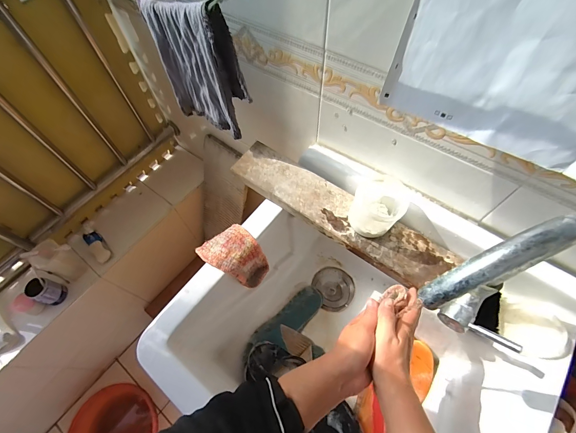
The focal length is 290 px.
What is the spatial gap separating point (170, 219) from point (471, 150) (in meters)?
0.920

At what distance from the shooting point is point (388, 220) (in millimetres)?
474

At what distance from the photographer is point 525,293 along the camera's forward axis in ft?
1.687

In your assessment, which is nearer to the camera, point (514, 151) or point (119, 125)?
point (514, 151)

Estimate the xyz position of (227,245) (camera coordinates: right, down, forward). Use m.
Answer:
(-0.122, 0.059, 0.558)

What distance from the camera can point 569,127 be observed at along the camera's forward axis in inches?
11.77

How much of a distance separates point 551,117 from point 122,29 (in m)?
0.924

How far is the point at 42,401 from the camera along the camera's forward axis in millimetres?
981

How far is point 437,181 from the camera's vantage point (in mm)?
509

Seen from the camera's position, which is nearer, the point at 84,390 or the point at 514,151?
the point at 514,151

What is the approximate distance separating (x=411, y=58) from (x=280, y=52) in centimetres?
24.9

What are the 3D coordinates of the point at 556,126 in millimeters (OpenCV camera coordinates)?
(266, -89, 303)

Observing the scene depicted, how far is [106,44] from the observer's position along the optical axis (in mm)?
741

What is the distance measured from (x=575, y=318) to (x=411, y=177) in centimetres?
33.8

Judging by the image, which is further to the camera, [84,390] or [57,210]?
[84,390]

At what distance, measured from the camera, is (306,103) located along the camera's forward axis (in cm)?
56.6

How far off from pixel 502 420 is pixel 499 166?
0.373 metres

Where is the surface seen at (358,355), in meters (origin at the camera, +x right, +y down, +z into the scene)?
(0.083, 0.167, 0.342)

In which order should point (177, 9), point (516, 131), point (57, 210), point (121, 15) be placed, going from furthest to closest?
point (57, 210) > point (121, 15) > point (177, 9) > point (516, 131)

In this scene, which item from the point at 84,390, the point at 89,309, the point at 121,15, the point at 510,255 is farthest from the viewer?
the point at 84,390

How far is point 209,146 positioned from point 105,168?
0.357 meters

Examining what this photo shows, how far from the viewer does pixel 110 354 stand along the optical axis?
3.811 feet

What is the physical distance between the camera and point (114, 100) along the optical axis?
33.53 inches
